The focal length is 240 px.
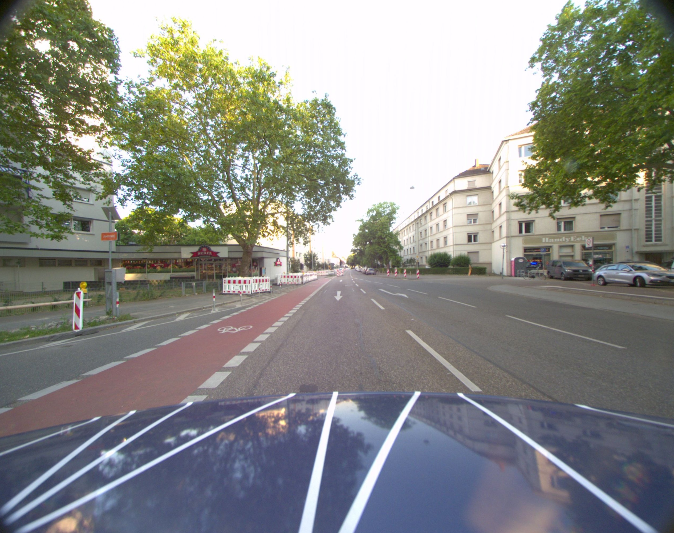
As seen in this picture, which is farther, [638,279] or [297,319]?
[638,279]

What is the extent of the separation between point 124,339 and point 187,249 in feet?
63.7

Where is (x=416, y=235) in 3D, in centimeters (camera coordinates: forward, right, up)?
(6313, 2063, 802)

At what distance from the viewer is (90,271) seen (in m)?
22.0

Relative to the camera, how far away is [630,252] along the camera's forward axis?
25.2 m

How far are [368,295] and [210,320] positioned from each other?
8.51m

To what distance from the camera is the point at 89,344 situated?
6008 mm

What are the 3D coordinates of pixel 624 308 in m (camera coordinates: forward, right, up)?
(9.32, 11.04, -1.60)

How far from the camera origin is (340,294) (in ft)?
50.6

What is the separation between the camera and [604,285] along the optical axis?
1591cm

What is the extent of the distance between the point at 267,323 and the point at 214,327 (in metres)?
1.62

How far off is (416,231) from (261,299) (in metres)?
55.7

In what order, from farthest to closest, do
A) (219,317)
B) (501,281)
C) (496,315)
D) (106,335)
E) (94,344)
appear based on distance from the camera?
1. (501,281)
2. (219,317)
3. (496,315)
4. (106,335)
5. (94,344)

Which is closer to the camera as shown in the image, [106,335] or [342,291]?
[106,335]

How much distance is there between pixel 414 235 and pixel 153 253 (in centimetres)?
5650

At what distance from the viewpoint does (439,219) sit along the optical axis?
46.7 metres

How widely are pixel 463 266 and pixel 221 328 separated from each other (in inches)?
1351

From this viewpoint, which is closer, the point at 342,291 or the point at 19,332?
the point at 19,332

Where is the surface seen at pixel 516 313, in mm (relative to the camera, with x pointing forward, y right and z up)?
(8389, 6228, -1626)

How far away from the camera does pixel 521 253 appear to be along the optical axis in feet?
94.6

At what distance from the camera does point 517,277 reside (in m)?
27.3

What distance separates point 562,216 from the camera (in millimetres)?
27325

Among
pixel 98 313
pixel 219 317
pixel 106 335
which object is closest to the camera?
pixel 106 335
